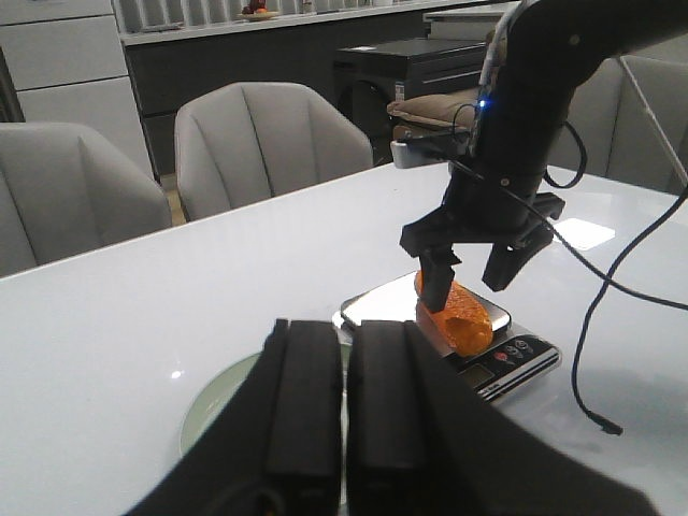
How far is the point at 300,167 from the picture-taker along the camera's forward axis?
4.311 ft

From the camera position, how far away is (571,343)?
547mm

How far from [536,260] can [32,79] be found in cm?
296.8

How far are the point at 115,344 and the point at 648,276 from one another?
0.64 meters

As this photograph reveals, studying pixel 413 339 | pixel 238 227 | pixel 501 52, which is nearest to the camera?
pixel 413 339

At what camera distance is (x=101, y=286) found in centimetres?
74.6

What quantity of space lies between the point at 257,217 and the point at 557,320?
20.82 inches

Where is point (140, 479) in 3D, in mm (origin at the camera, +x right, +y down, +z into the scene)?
(-168, 201, 436)

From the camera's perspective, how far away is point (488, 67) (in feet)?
1.27

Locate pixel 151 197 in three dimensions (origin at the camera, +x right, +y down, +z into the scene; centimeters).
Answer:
(-38.9, -7.4, 106.3)

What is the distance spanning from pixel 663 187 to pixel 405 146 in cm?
90.9

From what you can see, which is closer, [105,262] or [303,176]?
[105,262]

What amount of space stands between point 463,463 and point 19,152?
1174mm

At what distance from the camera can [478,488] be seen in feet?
0.20

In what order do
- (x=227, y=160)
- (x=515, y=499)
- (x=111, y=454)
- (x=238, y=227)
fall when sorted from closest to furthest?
(x=515, y=499), (x=111, y=454), (x=238, y=227), (x=227, y=160)

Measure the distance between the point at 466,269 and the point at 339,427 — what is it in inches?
25.17

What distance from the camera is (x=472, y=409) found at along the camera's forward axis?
0.08 m

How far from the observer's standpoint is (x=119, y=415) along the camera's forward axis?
507mm

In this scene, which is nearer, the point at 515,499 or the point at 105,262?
the point at 515,499

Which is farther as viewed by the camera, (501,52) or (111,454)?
(111,454)

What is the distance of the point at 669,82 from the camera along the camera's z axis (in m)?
1.08

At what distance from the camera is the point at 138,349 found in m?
0.60

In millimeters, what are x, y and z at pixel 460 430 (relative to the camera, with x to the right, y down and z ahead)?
(16, 28, 75)
